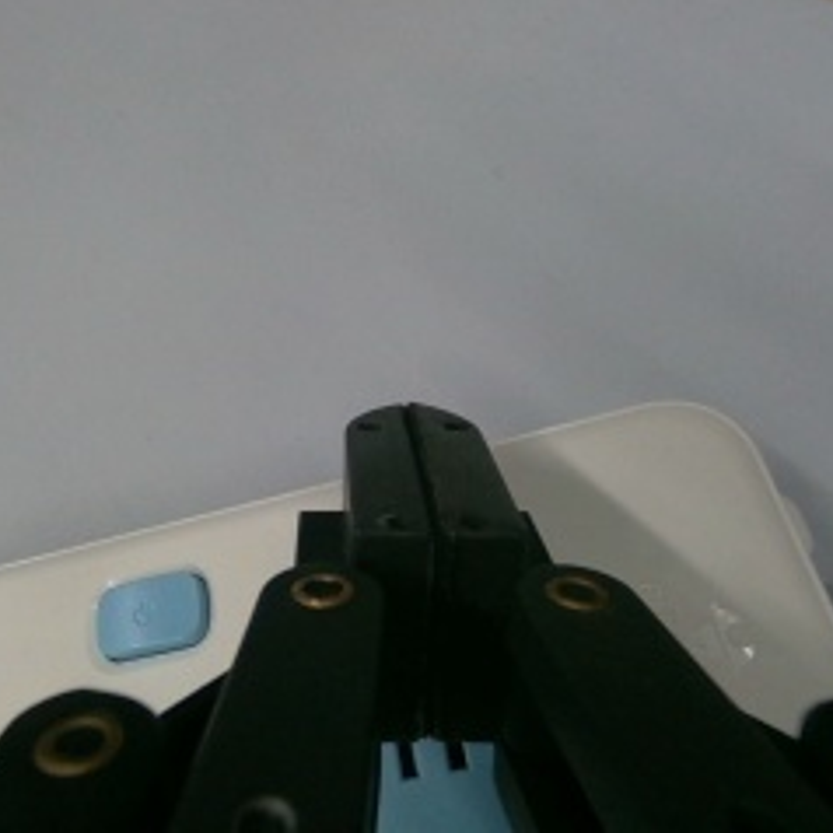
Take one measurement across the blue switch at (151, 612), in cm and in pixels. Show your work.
Actual span ≈ 1.1 cm
Edges: (144, 580), (160, 651)
Apparent span = √((160 − 144)² + (651 − 580)²) = 73 px
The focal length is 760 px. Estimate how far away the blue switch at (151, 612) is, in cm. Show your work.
Distance from the camera = focal length × actual span / apparent span = 760 × 1.1 / 73 = 11.5 cm
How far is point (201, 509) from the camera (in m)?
0.157
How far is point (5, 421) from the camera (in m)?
0.184
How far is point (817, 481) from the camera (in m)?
0.126
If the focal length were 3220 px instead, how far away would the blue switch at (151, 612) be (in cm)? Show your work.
Distance from the camera = focal length × actual span / apparent span = 3220 × 1.1 / 73 = 48.5 cm
